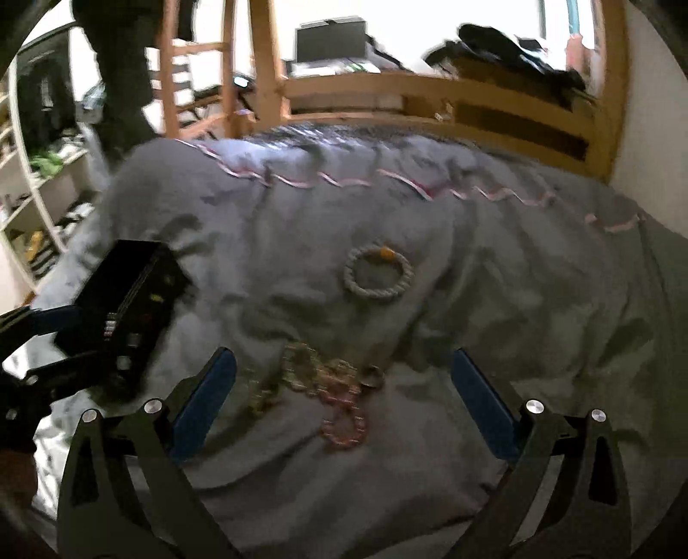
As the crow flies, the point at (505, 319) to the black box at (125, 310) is 35.8 cm.
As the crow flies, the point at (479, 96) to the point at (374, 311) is 68.8 cm.
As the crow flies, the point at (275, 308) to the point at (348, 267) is 8.0 cm.
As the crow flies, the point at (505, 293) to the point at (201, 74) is 290.9 cm.
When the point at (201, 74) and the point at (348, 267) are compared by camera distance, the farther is the point at (201, 74).
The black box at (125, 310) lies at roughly 18.8 cm from the camera.
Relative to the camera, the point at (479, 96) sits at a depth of 53.0 cm.
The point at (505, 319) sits 21.1 cm from the camera.
